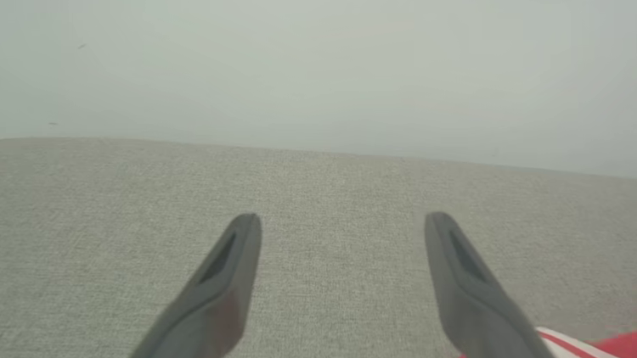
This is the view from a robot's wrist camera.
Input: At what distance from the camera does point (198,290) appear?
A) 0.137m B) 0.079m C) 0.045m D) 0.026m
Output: B
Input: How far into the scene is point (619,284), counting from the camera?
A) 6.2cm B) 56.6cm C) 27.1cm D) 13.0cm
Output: C
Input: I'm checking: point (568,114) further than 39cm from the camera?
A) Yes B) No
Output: A
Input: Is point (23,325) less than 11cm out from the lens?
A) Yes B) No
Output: B
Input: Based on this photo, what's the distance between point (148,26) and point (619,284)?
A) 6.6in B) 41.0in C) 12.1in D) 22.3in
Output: D
